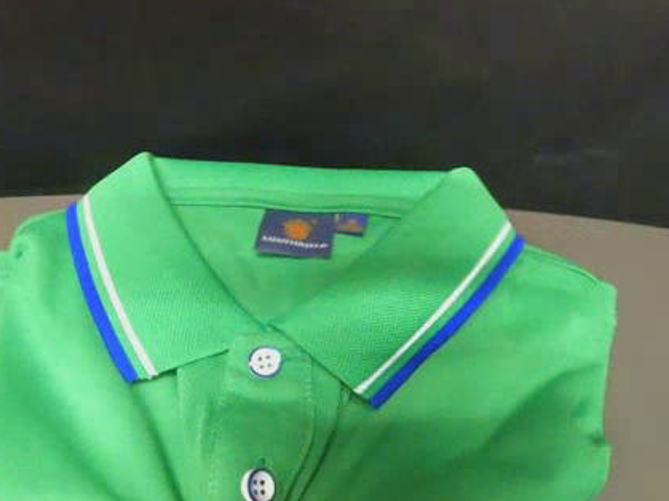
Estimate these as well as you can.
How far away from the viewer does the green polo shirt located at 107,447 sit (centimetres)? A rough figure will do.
approximately 14 cm
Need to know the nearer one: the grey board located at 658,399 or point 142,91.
the grey board located at 658,399
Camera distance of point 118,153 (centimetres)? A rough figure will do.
approximately 65 cm
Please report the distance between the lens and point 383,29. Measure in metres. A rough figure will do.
approximately 0.52 m
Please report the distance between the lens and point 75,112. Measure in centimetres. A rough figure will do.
approximately 58 cm
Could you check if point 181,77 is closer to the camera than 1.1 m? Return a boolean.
true
